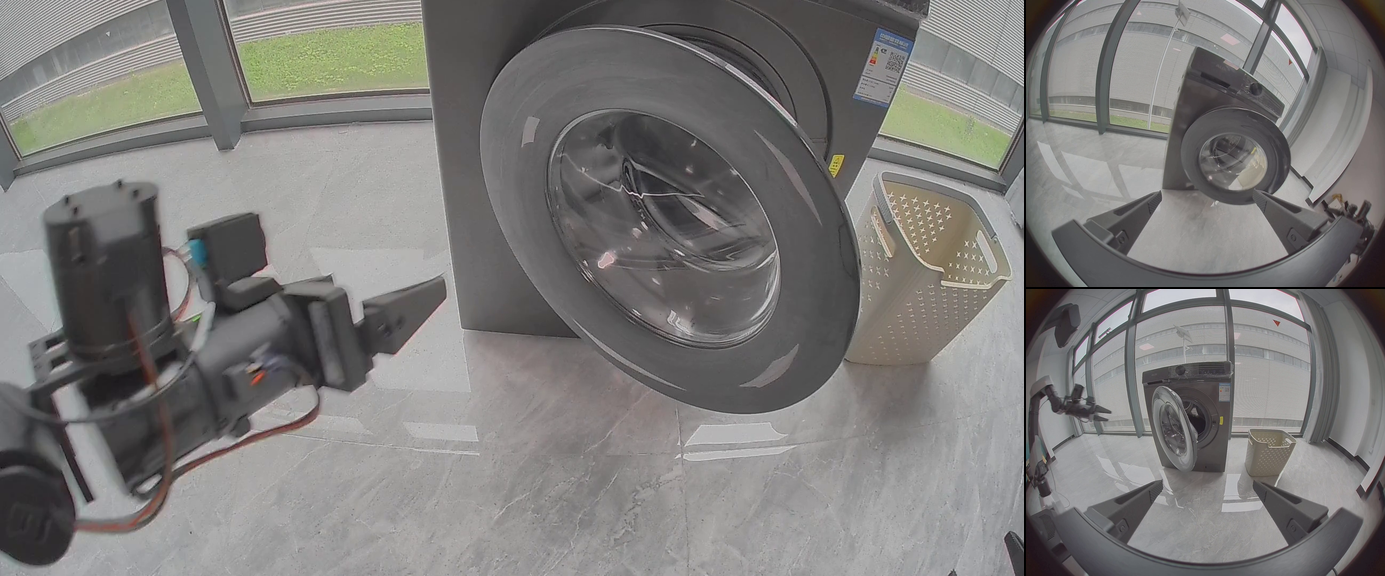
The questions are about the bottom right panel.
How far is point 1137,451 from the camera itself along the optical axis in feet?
3.62

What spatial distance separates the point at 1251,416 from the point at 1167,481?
131.3cm

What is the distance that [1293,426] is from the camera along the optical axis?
1.32 meters

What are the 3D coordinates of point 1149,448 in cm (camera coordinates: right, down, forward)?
(-73.6, 21.9, 116.3)

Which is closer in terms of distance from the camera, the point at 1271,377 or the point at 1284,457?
the point at 1284,457

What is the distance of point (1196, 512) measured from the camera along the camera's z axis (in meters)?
0.50

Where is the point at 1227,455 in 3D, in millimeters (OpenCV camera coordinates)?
(236, 259, 1023)

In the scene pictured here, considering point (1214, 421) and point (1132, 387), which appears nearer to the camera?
point (1214, 421)

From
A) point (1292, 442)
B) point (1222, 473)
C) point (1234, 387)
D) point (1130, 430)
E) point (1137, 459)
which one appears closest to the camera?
point (1292, 442)

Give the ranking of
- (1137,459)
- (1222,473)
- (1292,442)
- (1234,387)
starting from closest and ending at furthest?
(1292,442) → (1222,473) → (1137,459) → (1234,387)

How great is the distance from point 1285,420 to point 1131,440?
257.4cm

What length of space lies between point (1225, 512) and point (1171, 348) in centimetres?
184.0

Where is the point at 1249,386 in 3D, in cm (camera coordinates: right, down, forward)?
(57.7, -60.6, 114.6)

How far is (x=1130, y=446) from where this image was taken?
1202 millimetres

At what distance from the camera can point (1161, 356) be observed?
107.7 centimetres

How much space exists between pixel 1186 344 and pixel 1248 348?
31.61 inches

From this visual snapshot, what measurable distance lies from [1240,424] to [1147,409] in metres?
1.20

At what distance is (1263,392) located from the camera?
1.16 metres

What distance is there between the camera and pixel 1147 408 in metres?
0.63

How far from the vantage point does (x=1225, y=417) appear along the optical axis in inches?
23.52

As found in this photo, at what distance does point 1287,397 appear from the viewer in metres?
1.14

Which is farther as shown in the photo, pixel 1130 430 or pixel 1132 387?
pixel 1130 430

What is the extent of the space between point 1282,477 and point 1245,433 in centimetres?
84.3
